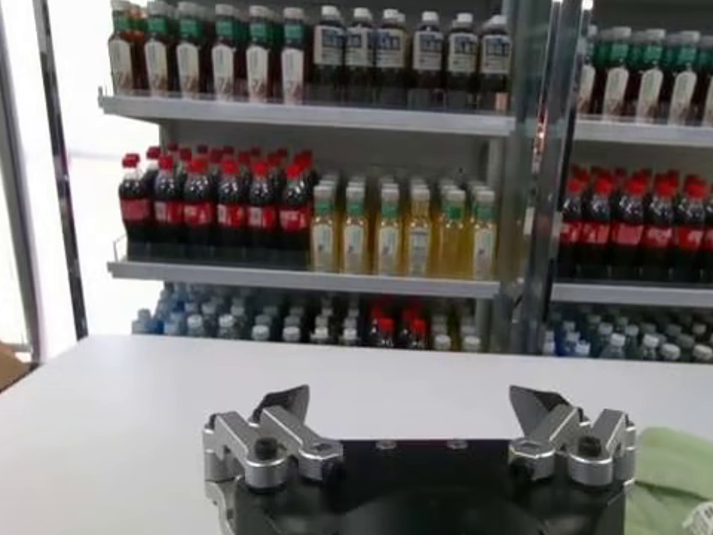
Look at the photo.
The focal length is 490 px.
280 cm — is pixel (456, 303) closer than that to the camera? Yes
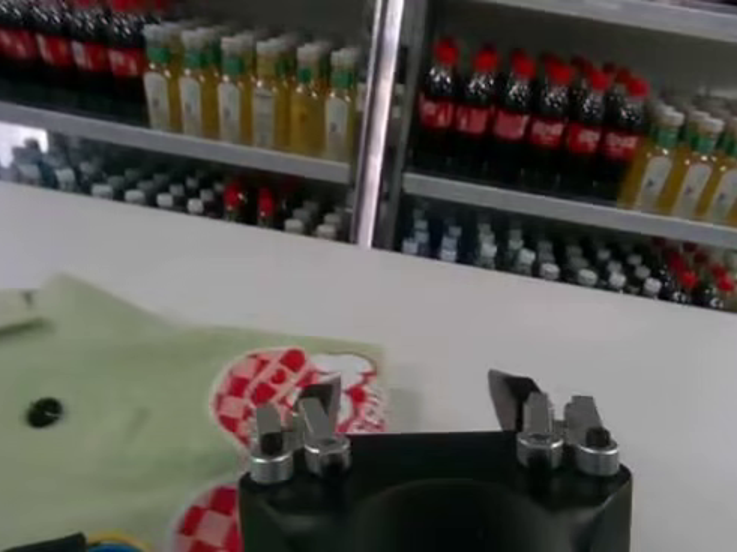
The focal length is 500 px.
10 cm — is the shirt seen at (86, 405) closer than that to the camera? No
